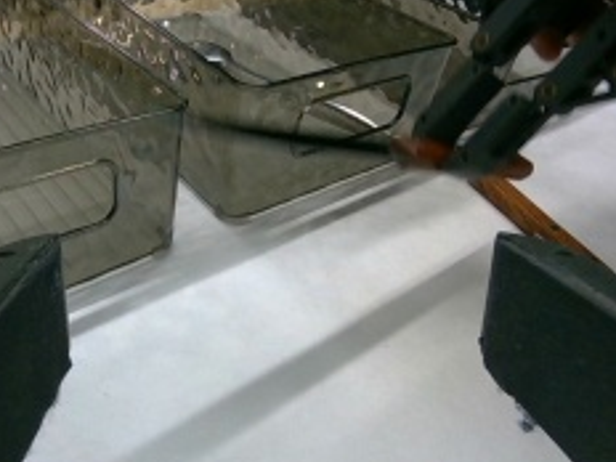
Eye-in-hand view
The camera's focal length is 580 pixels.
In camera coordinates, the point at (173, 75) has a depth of 27.8 centimetres.
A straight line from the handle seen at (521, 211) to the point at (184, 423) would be 22.8 centimetres long.
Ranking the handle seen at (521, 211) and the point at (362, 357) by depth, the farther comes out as the handle seen at (521, 211).
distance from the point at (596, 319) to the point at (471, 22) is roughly 32.9 centimetres
